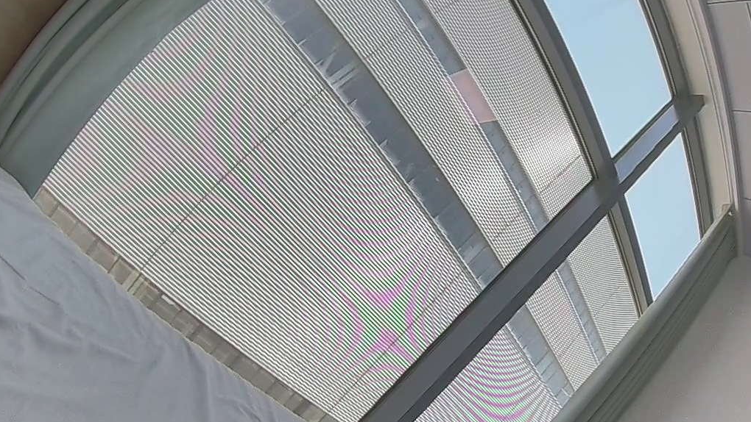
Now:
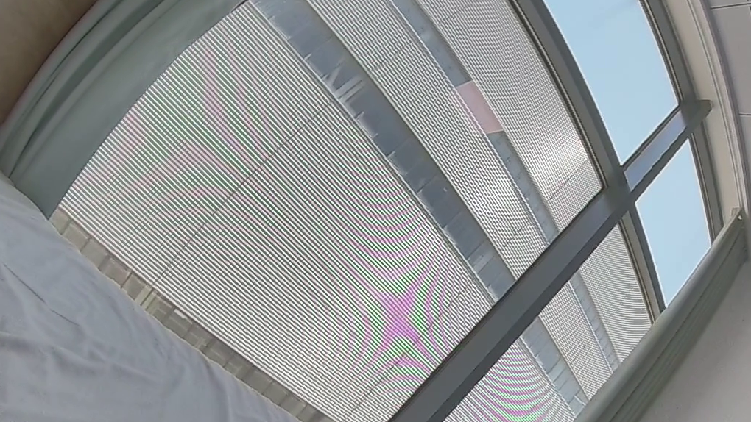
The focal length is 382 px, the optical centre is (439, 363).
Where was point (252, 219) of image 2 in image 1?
[238, 202]
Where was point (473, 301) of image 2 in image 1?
[458, 291]
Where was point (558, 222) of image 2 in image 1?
[548, 213]
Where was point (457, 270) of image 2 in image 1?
[447, 261]
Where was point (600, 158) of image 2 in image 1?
[591, 149]
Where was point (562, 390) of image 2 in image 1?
[549, 382]
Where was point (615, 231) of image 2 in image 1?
[604, 223]
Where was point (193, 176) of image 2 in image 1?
[180, 157]
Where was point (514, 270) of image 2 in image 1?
[503, 261]
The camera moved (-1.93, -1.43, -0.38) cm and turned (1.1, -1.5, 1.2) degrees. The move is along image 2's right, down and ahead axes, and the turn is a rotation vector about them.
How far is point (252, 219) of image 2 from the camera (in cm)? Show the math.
Match in image 1: (238, 202)
Lens distortion: too large to triangulate
Depth by eye: about 100.0 cm
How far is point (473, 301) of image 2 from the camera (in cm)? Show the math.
Match in image 1: (458, 291)
Lens distortion: small
With the camera's turn undone = (458, 291) rotated by (-1.1, 1.5, -1.2) degrees = (467, 298)
Parallax in x = 467 - 473 = -6 px, too small to triangulate
Depth by eye: about 153.2 cm
